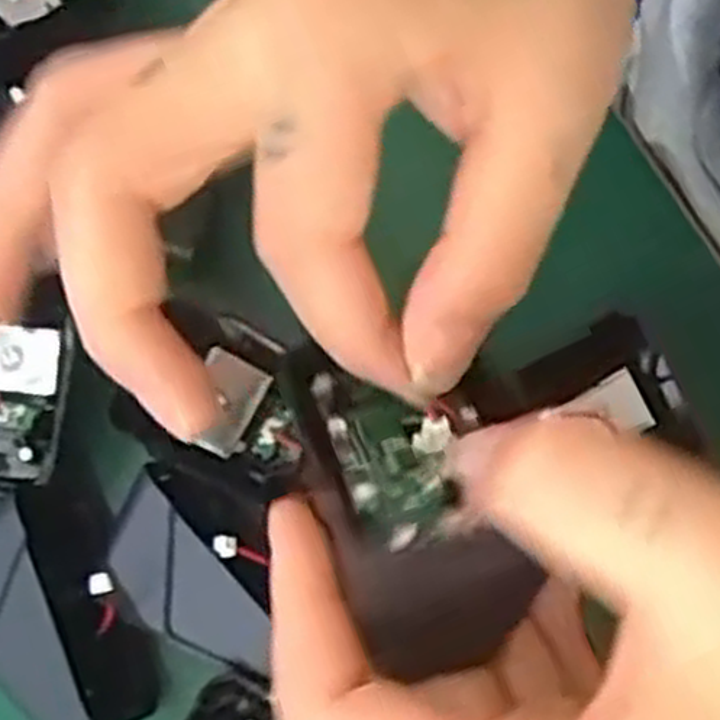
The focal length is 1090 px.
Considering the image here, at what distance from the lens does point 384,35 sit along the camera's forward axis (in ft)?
0.620

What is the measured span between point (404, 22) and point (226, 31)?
3.3 centimetres

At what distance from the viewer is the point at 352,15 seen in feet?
0.615

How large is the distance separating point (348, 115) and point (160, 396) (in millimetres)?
60

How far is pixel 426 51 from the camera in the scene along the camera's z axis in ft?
0.630

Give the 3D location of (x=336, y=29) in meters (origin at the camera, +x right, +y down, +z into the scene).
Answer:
(-0.004, -0.058, 0.187)

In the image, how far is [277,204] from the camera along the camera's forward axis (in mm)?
193

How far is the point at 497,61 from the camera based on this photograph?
0.641 feet

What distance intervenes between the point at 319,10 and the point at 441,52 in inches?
0.91

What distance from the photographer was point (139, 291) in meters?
0.196

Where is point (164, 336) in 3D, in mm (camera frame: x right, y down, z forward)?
(-34, -5, 197)

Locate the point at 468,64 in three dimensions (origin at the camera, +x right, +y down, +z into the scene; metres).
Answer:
(0.020, -0.054, 0.194)

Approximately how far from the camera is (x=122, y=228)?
19.5 centimetres

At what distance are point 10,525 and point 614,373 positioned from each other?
17.5 centimetres

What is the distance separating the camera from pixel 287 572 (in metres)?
0.199

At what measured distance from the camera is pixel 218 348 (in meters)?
0.336
